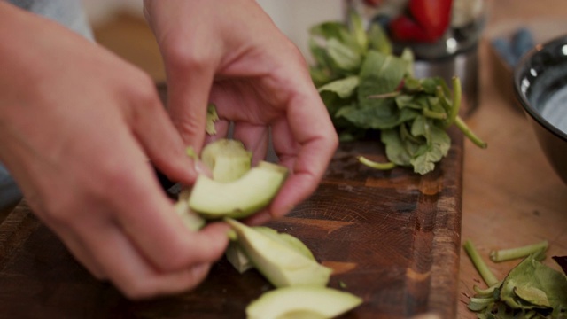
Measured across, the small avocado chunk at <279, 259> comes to 2.8 cm.
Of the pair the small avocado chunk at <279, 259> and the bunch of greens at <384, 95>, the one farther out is the bunch of greens.
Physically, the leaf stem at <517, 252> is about 4.9 cm in length.
